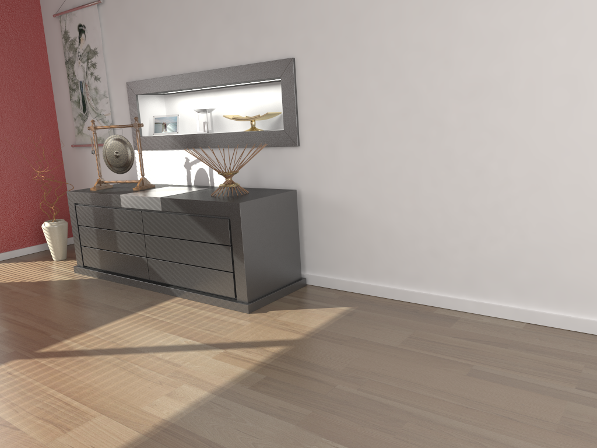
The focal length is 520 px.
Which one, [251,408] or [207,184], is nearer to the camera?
[251,408]

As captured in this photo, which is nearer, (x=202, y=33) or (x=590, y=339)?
(x=590, y=339)

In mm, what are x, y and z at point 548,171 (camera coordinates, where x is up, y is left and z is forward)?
(233, -1120, 2312)

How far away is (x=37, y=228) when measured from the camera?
4577mm

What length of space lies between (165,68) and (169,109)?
48cm

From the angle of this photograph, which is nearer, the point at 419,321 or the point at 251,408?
the point at 251,408

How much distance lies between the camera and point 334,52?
2.84m

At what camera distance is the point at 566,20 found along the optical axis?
2.16m

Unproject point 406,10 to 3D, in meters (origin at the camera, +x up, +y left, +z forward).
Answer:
(1.06, -0.53, 2.56)

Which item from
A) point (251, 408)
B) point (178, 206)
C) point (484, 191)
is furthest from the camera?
point (178, 206)

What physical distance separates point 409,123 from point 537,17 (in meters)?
0.73

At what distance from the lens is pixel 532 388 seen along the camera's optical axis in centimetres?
190

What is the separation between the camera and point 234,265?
285 cm

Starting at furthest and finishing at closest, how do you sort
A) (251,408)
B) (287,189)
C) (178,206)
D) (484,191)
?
(287,189) > (178,206) > (484,191) > (251,408)

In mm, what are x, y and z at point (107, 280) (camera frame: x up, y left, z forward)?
(-390, 1324, 3585)

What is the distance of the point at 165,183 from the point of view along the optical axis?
3919mm

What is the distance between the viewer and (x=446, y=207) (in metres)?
2.63

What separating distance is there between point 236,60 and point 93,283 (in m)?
1.78

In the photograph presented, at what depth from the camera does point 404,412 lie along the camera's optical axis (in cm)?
179

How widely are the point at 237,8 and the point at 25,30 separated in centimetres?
230

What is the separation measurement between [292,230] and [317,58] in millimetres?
1003

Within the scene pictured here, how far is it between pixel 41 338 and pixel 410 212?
202 centimetres

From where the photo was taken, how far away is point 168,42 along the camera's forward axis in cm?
361
